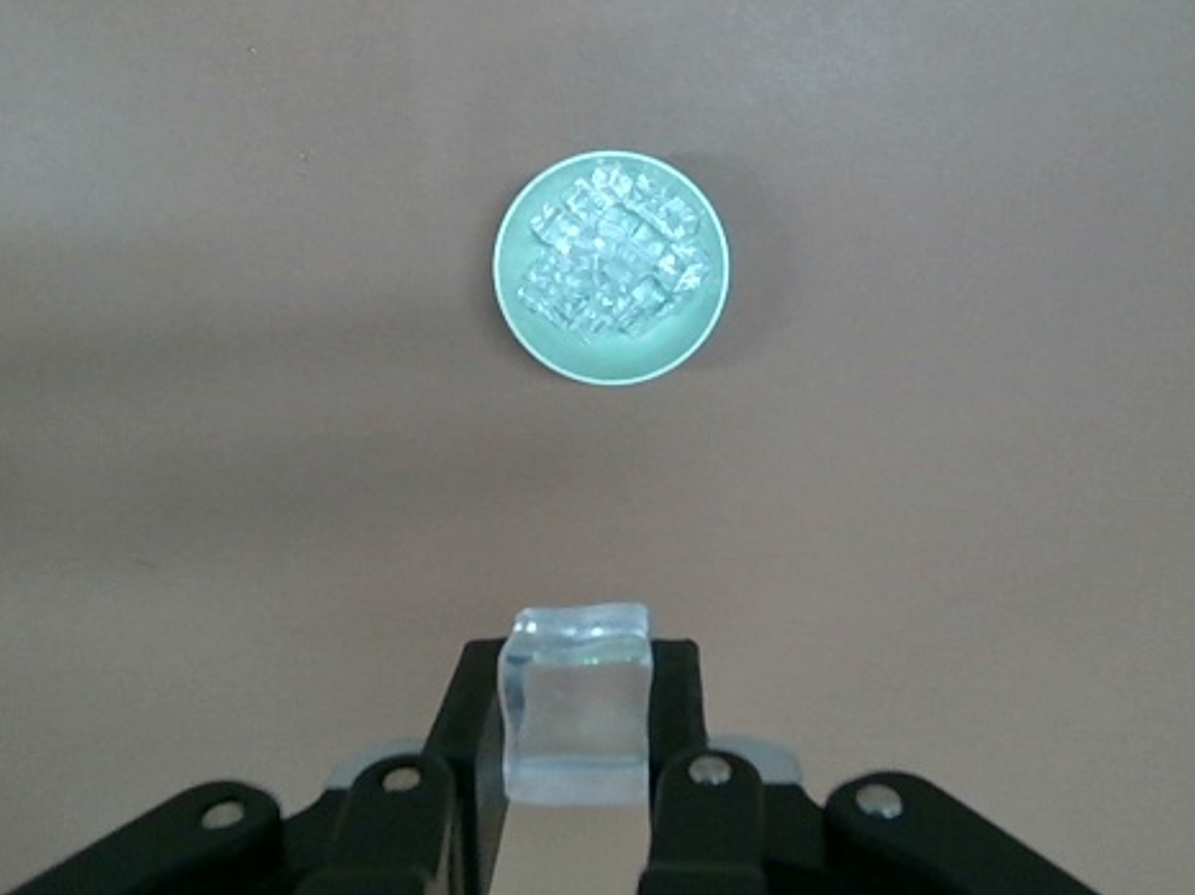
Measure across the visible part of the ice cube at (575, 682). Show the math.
Physical size ~ 2.8 cm
Edge pixels: (575, 609), (575, 803)
Size in pixels = 803 - 609 = 194 px
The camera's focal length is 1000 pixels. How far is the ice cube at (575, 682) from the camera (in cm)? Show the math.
Distance = focal length * physical size / size in pixels = 1000 * 2.8 / 194 = 14.4 cm
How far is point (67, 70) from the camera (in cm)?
60.0
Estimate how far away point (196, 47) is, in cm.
59.7
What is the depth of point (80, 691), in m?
0.676
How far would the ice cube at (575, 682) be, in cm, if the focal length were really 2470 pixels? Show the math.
Distance = focal length * physical size / size in pixels = 2470 * 2.8 / 194 = 35.6 cm
